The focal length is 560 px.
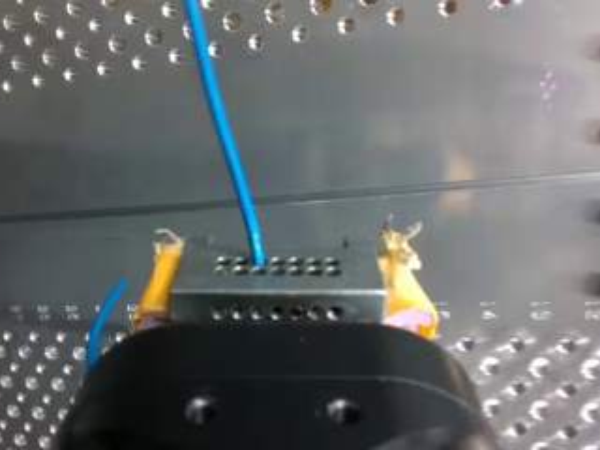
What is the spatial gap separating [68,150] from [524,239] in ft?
0.740

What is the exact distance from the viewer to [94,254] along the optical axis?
0.303 metres

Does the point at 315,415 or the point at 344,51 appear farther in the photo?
the point at 344,51

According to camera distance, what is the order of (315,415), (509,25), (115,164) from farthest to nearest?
(115,164) > (509,25) > (315,415)

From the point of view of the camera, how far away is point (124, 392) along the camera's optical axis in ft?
0.243

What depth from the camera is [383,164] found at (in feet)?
0.803

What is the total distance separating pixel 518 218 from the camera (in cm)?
23.3

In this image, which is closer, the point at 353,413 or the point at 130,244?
the point at 353,413

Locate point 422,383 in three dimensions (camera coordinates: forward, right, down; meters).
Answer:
(0.077, 0.017, 0.022)

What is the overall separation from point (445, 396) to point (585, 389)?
196 mm

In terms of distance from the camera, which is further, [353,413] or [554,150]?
[554,150]

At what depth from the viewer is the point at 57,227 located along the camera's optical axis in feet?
1.008

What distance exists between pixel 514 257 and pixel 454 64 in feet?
0.269

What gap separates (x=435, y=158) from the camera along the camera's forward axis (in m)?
0.238

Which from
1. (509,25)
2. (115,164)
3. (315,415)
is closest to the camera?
(315,415)

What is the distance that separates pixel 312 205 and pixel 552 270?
0.103 m

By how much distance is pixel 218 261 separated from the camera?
4.47 inches

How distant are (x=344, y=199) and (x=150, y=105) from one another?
10.6 centimetres

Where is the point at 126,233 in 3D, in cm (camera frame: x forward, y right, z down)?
(29.4, -9.1, 0.4)

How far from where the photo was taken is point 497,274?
0.240 metres

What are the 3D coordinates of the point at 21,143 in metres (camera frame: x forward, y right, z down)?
(0.302, -0.150, -0.044)

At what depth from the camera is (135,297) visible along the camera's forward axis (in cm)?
29.7

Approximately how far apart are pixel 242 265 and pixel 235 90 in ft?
0.539
